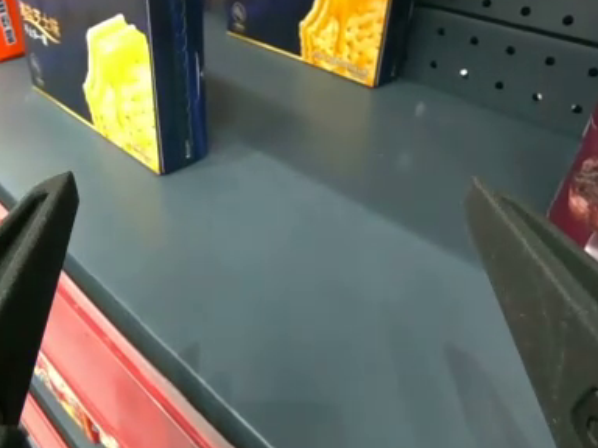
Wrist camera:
The grey shelf at (x=334, y=301) and the point at (x=256, y=61): how much farther off is the second one in centimeters? Digits only. 14.8
The point at (x=569, y=445) and the point at (x=461, y=413): how much farther off is the second one in centimeters? Digits only. 8.3
Which is closer: the point at (x=421, y=38), the dark boxes at (x=131, y=59)? dark boxes at (x=131, y=59)
Where along the depth axis is the point at (x=73, y=282), counting from the camera in centimeters? Digits only. 21.0
Compute the depth of the point at (x=108, y=2) in camera coordinates. Give it in centimeters. Digits only. 21.5
